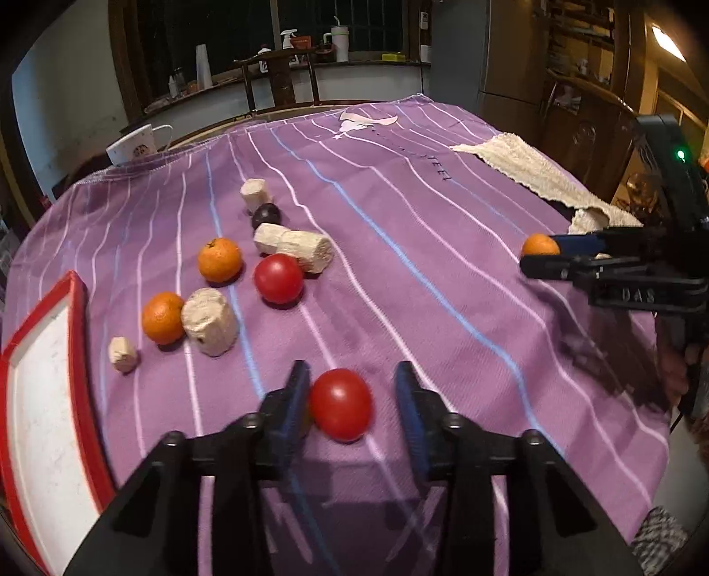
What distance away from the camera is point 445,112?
44.0cm

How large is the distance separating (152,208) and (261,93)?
130.0 cm

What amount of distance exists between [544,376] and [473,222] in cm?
15.0

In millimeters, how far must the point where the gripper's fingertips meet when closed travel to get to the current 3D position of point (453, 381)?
54

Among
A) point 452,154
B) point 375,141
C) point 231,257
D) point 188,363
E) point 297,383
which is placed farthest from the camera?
point 375,141

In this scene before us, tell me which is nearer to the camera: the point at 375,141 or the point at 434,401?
the point at 434,401

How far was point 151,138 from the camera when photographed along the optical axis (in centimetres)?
33.2

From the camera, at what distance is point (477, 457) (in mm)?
61

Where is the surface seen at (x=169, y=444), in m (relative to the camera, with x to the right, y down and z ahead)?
(-0.057, 0.045, 0.061)

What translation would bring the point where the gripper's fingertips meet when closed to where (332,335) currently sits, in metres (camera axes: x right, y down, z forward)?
(-0.012, -0.013, 0.027)

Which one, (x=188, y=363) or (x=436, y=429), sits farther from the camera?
(x=188, y=363)

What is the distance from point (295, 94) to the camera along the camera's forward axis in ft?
3.869

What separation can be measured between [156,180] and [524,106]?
1.718 m

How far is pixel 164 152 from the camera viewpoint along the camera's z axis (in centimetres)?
36.2

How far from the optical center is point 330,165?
29.7cm

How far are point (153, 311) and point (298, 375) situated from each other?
109 mm

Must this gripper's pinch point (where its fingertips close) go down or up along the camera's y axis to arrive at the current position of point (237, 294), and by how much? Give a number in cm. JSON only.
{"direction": "up", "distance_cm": 3.7}

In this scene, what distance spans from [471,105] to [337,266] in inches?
59.32

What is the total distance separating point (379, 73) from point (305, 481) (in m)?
1.849

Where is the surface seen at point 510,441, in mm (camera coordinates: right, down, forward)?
(52, 47, 70)

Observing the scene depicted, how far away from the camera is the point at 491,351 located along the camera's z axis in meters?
0.141

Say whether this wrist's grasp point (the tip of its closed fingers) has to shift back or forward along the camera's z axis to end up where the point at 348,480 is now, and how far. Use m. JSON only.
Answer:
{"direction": "back", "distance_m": 0.023}

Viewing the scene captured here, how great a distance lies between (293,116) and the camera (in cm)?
53.3

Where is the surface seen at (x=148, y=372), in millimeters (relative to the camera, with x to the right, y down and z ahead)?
(-138, 50, 141)

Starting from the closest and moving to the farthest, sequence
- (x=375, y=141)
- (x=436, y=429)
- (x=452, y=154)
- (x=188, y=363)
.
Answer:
(x=436, y=429), (x=188, y=363), (x=452, y=154), (x=375, y=141)

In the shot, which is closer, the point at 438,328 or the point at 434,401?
the point at 434,401

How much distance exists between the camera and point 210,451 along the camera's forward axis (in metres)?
0.067
